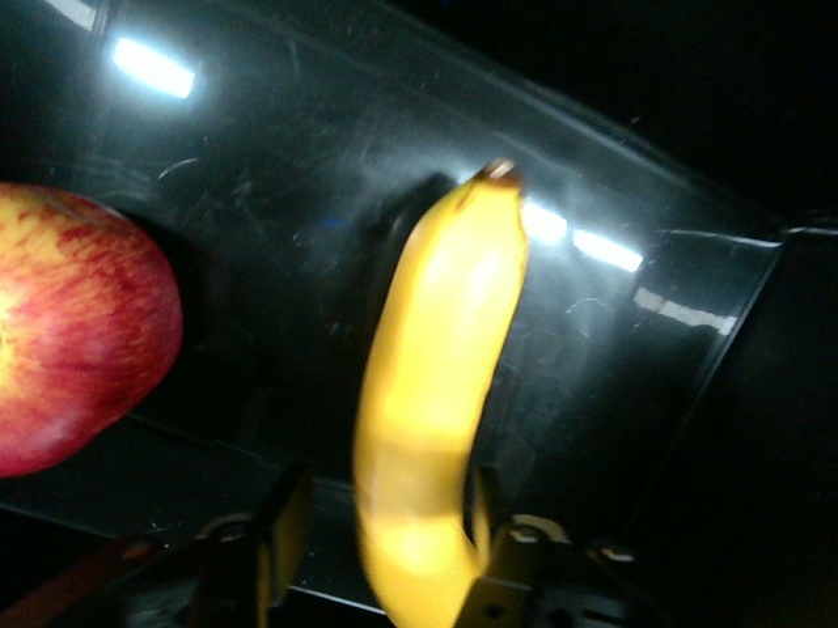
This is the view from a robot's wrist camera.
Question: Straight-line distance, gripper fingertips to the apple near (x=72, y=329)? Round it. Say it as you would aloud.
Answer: ten centimetres

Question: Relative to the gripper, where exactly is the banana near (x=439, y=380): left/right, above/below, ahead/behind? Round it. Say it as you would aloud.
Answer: right: one centimetre / up: five centimetres / back: two centimetres

